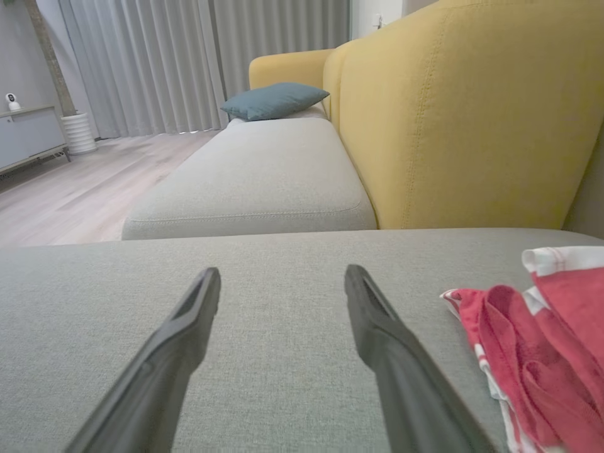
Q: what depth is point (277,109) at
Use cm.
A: Around 162.9 cm
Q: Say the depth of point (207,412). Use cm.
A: Around 20.5 cm
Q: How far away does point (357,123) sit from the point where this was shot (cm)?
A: Around 94.6 cm
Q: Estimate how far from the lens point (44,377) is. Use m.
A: Around 0.233 m
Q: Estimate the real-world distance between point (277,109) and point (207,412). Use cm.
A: Around 160.2 cm
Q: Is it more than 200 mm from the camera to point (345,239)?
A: Yes
